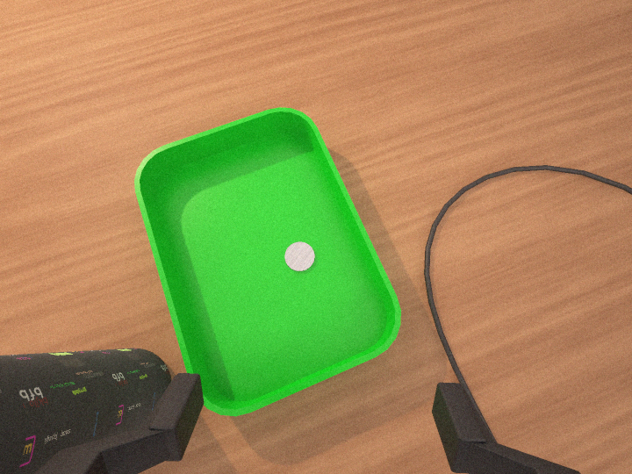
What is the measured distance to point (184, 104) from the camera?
0.28m

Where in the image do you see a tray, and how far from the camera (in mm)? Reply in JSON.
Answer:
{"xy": [240, 269], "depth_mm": 235}

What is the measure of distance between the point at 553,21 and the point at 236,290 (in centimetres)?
35.0

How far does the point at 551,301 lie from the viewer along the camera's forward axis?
233 mm

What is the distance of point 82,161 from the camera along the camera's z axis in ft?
0.85

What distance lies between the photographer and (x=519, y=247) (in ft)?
0.80

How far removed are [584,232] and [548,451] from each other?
148 millimetres

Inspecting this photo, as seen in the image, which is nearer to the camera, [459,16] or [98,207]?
[98,207]

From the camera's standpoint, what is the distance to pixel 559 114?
0.27m

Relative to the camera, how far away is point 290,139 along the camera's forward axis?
263 mm

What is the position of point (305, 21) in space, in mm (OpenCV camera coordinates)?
(-9, -187, 299)

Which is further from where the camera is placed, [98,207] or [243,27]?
[243,27]

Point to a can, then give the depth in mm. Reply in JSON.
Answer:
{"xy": [73, 400], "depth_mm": 128}

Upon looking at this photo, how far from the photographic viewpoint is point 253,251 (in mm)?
238

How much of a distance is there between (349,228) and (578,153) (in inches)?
7.38

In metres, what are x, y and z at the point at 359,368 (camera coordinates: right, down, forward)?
(0.028, 0.084, 0.220)

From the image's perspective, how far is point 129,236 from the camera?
244mm

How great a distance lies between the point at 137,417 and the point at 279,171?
0.17 meters

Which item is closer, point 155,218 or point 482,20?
point 155,218

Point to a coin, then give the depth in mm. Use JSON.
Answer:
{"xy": [299, 256], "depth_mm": 235}
